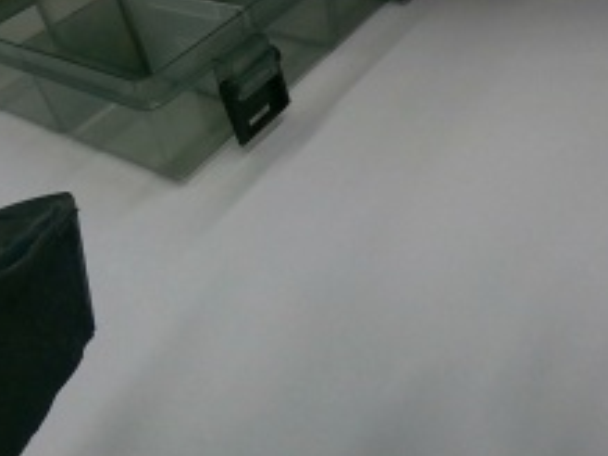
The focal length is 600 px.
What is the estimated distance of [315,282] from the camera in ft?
0.571

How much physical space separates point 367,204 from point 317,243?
2.2 centimetres

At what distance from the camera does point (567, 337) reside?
5.90 inches

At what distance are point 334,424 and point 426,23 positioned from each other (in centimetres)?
19.2

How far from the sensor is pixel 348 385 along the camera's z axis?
0.149 meters

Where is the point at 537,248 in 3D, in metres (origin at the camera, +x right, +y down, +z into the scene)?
(0.067, 0.006, 0.171)

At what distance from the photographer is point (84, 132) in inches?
9.06

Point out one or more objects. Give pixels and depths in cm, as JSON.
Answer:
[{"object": "box", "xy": [154, 40], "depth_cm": 24.1}]

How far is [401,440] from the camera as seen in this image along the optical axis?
0.451 ft

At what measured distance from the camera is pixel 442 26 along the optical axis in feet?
0.865

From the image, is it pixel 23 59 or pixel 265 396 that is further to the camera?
pixel 23 59

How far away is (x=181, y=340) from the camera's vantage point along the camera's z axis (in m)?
0.166

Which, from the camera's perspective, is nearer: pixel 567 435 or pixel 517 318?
pixel 567 435

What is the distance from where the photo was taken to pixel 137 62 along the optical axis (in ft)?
0.834

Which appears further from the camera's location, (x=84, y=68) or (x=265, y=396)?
(x=84, y=68)

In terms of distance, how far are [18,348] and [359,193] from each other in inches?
5.29

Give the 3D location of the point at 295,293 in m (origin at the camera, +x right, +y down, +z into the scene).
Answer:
(-0.002, 0.019, 0.172)

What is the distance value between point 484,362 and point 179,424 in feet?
0.255
